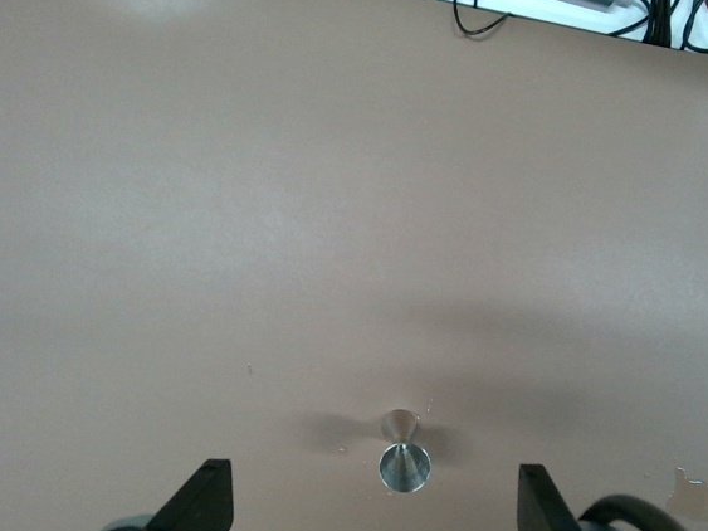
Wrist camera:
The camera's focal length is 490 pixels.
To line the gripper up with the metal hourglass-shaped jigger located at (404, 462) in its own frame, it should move 0.8 cm to the right and 11.8 cm down.
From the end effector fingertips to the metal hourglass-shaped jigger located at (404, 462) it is 32.2 cm.
